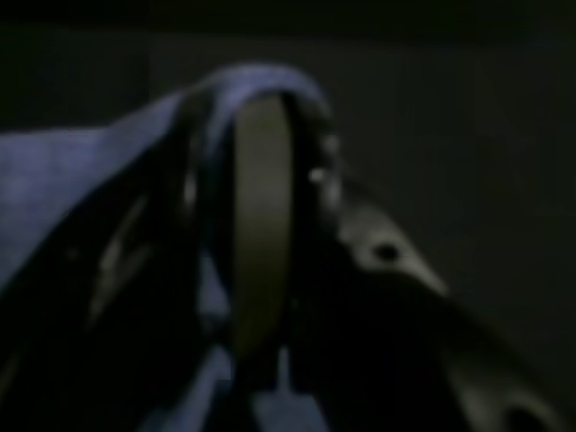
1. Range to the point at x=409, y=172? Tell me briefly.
The distance between the lens and the point at x=409, y=172 is 47.2cm.
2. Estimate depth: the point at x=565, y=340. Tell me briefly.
The point at x=565, y=340 is at a depth of 40.6cm.
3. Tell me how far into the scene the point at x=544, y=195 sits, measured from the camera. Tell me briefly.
Looking through the camera, the point at x=544, y=195 is about 47.7cm away.
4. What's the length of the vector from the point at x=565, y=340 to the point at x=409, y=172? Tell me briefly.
A string stretched from the point at x=565, y=340 to the point at x=409, y=172 would measure 14.2cm.
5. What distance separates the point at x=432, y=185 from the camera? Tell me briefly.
From the lens, the point at x=432, y=185 is about 46.7cm away.
